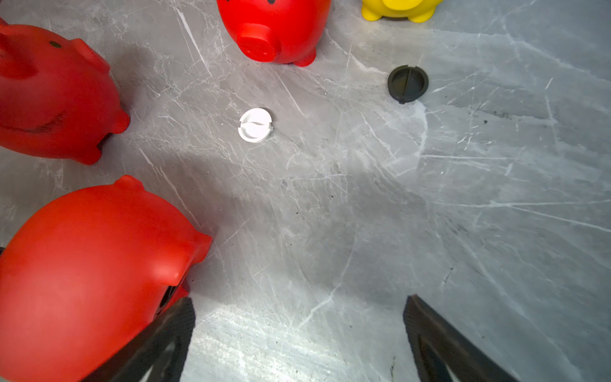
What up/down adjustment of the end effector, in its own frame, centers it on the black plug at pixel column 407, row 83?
3.1 in up
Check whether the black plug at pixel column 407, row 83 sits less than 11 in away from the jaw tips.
yep
